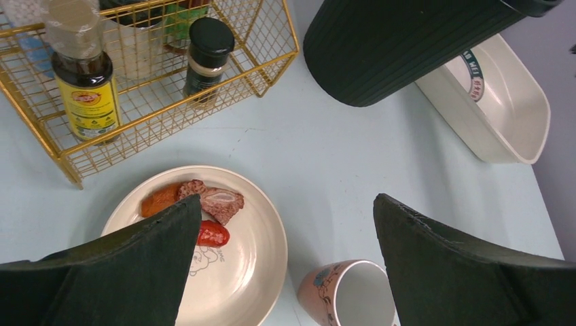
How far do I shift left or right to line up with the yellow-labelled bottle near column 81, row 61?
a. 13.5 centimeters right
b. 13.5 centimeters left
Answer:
b
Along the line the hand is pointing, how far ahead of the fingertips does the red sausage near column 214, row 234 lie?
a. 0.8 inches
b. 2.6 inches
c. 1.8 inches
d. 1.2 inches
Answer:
b
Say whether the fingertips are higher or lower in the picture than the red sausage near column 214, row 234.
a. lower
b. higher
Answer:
b
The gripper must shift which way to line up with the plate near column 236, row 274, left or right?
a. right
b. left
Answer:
b
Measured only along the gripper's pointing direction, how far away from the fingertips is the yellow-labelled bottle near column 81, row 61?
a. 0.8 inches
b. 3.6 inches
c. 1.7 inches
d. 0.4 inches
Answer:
b
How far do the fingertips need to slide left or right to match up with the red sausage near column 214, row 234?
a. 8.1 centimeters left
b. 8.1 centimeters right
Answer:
a
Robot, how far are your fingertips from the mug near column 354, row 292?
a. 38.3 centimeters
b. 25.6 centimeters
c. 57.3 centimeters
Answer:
b
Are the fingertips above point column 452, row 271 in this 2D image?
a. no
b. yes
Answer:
b
